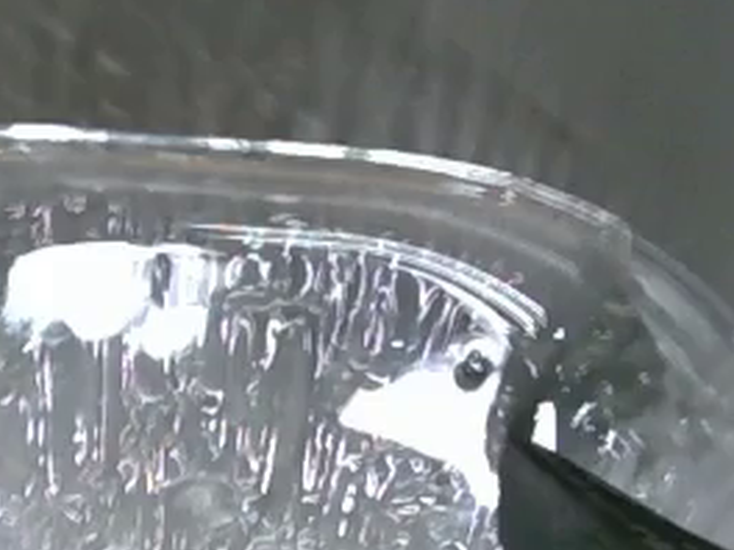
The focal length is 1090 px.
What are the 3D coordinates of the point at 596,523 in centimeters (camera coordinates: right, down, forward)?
(2.4, 2.6, 11.6)

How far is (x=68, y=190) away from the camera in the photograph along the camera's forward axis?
13.1cm

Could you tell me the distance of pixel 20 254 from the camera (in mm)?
136

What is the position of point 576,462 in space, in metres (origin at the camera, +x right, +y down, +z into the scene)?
(0.026, 0.024, 0.142)

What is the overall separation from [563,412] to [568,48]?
4.8 cm

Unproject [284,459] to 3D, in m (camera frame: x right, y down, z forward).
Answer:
(-0.012, 0.026, 0.151)

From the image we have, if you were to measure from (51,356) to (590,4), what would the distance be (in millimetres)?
81

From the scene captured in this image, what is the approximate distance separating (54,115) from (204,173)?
20 millimetres

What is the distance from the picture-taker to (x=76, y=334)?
141 millimetres

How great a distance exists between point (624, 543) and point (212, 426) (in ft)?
0.197

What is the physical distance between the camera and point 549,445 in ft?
0.476

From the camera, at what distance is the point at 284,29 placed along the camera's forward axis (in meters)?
0.120

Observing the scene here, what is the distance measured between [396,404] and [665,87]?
0.169 feet

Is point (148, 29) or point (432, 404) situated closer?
point (148, 29)

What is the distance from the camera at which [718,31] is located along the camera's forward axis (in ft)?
0.378

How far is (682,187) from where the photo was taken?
0.415ft

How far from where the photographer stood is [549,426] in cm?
14.4

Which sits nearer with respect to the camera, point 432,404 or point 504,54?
point 504,54

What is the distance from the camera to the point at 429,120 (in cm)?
12.5
